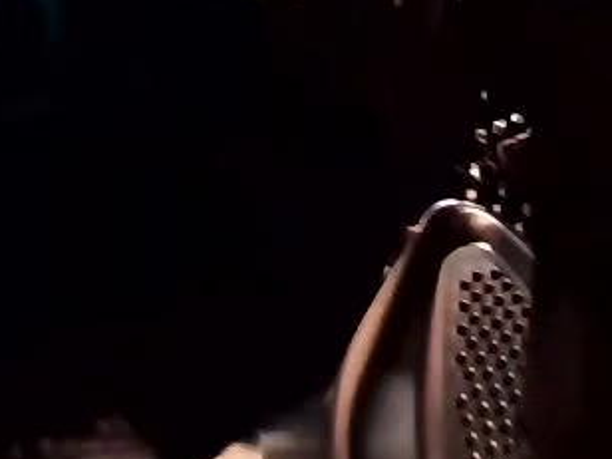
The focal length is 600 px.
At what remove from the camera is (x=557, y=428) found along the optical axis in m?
0.073

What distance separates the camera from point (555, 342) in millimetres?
67

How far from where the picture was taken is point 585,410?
6.7 centimetres

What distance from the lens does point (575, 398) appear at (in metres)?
0.068

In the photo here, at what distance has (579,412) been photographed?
6.8 cm

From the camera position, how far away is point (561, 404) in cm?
7.0
